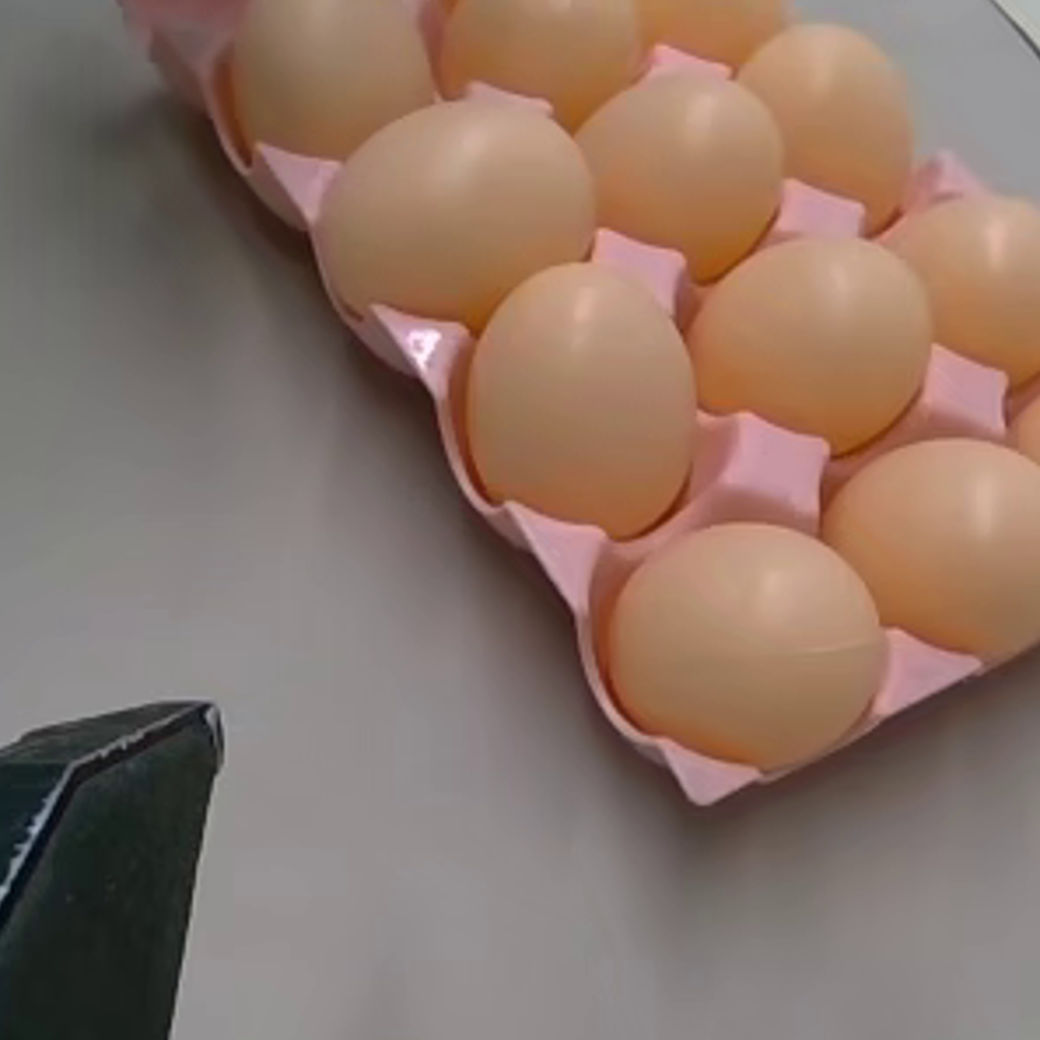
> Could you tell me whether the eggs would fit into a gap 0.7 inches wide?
nope
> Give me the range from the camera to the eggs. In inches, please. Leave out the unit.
9.9
